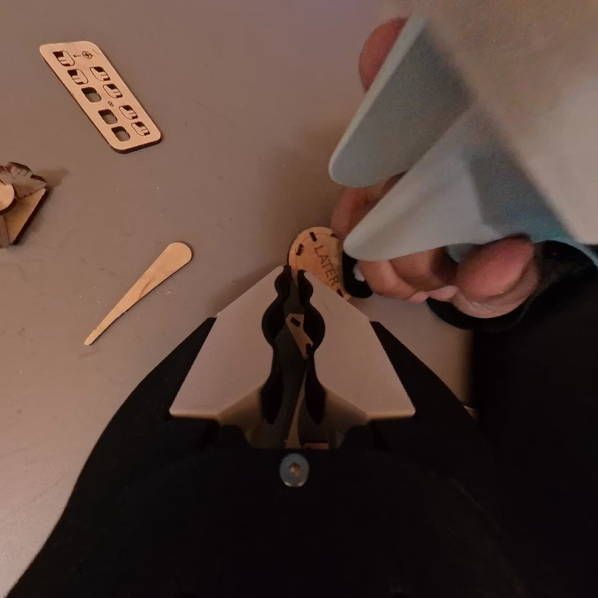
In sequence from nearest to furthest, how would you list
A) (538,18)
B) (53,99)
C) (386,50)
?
(538,18)
(386,50)
(53,99)

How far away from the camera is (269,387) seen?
72 millimetres

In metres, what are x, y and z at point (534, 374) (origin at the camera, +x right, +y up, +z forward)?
(0.167, -0.054, 0.178)

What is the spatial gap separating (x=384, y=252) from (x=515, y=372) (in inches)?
7.51

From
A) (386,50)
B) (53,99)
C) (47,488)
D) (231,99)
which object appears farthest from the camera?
(231,99)

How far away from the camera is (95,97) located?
0.401 feet

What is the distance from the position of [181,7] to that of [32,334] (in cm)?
19.8

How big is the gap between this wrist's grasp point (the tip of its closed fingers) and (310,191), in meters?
0.061

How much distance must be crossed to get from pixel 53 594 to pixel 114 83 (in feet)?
0.600

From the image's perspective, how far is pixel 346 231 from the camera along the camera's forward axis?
12.5 centimetres

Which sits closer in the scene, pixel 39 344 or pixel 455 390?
pixel 39 344

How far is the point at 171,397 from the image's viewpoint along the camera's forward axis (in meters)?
0.068

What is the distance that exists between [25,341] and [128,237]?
57 mm

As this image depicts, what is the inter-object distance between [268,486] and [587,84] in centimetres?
7.4

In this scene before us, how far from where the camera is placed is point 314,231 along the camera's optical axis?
0.162 m

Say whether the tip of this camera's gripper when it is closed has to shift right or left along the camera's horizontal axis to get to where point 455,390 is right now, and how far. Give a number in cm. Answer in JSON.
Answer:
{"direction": "right", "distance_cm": 12.4}

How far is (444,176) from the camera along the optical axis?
0.041 meters

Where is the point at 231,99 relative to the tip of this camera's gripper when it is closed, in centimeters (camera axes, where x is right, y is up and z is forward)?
(-4.2, 10.9, 0.2)

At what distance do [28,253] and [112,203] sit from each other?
0.038 meters

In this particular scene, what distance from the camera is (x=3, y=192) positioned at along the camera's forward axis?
0.093 meters

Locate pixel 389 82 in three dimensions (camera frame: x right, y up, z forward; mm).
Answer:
(19, 44, 52)

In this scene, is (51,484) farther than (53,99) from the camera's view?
No

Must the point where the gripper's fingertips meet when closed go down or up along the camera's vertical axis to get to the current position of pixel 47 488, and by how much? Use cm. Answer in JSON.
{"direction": "down", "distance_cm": 8.5}

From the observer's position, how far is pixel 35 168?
0.354ft

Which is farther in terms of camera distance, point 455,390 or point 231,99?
point 455,390

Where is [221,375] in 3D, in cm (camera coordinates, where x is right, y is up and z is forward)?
(-2.3, -2.3, 7.4)

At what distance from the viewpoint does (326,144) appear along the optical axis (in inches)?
7.21
